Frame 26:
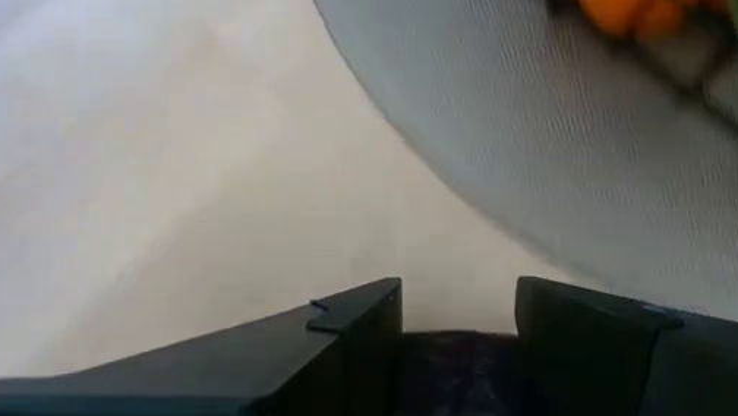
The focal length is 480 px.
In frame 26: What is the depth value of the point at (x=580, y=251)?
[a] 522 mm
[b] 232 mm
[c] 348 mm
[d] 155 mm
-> d
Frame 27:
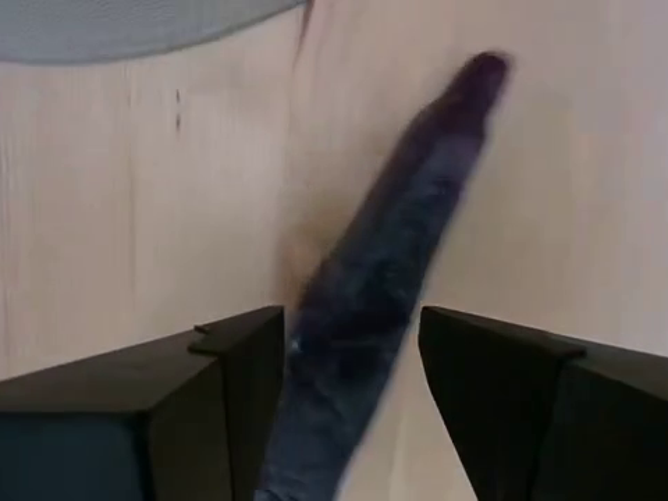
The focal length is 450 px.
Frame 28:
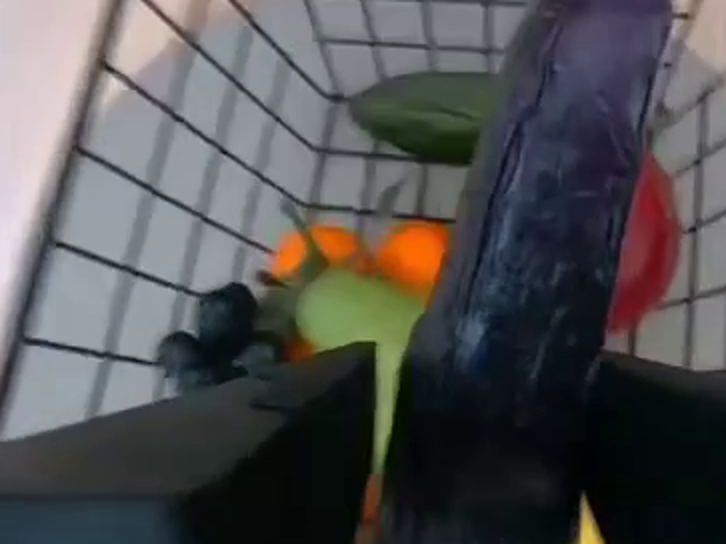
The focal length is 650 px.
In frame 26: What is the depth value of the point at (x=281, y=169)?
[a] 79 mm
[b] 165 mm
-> b
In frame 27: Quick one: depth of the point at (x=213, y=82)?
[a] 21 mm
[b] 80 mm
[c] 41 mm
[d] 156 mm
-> d
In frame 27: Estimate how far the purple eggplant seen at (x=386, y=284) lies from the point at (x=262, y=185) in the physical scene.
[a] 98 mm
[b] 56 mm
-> b
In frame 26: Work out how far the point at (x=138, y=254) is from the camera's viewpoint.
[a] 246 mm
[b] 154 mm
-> b
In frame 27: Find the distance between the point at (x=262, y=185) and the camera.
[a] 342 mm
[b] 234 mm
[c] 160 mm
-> c
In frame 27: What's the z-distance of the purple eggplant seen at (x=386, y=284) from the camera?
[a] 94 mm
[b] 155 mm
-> b
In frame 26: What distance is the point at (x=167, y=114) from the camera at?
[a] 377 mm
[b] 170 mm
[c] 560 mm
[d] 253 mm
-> b
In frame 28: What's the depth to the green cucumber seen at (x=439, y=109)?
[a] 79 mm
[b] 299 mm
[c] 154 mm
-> b
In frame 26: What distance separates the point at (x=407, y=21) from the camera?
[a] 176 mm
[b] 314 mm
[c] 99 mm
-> a
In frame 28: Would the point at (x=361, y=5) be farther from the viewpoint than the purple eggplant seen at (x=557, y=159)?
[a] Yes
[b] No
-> a
